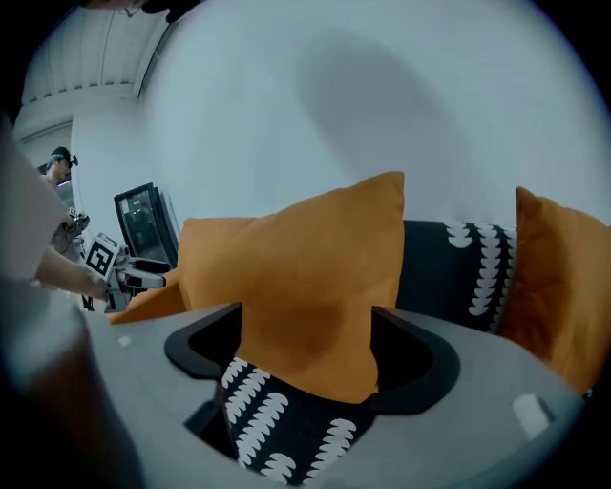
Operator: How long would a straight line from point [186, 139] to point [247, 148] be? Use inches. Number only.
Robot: 20.8
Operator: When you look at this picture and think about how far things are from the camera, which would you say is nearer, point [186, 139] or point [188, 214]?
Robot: point [186, 139]
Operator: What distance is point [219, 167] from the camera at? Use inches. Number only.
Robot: 18.3
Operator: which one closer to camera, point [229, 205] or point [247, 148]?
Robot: point [247, 148]
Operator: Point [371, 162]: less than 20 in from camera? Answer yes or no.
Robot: yes
